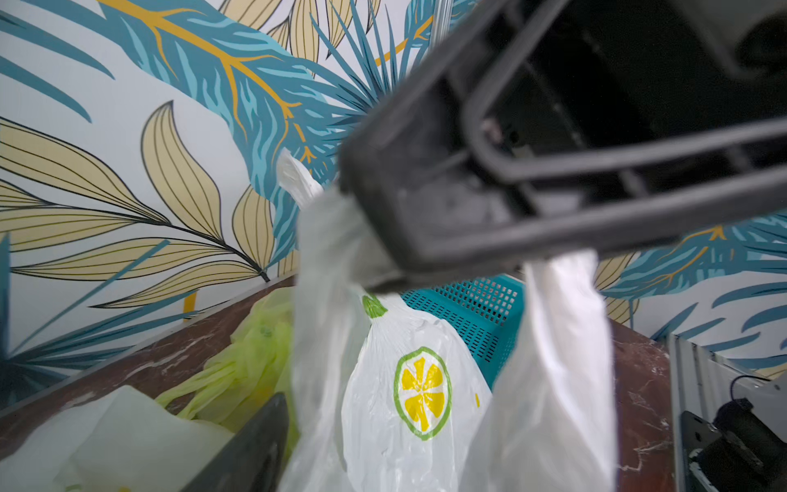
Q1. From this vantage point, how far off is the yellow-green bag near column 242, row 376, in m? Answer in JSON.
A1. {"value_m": 0.322}

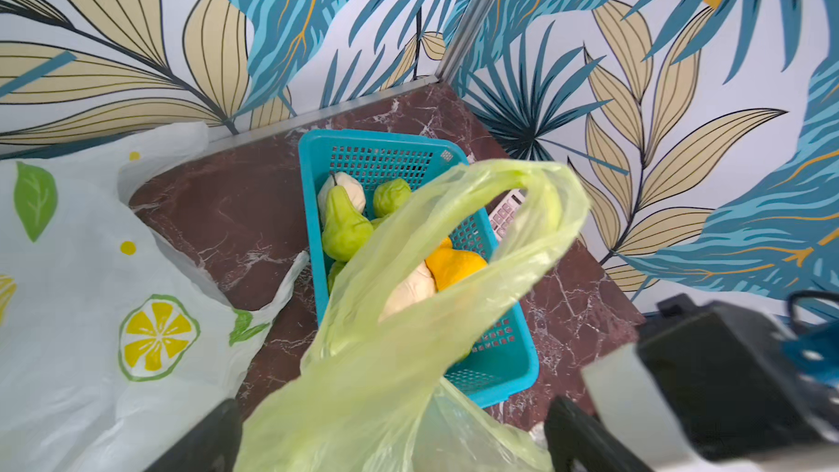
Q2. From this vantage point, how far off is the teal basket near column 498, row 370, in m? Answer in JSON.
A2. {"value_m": 0.399}

